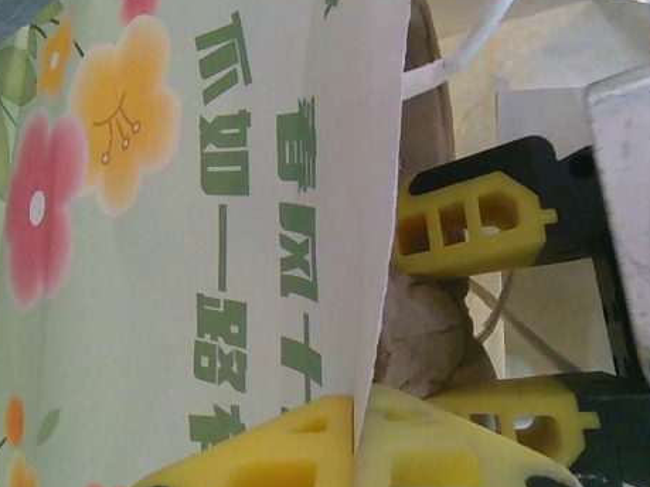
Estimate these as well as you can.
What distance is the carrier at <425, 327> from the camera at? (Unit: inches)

5.6 inches

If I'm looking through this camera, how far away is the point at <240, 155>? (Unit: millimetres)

135 millimetres

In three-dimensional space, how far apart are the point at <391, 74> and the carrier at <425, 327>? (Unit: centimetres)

7.5 centimetres

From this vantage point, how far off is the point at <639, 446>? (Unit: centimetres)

11.2 centimetres

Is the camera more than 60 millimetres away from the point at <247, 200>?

Yep

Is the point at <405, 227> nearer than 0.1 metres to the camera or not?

Nope

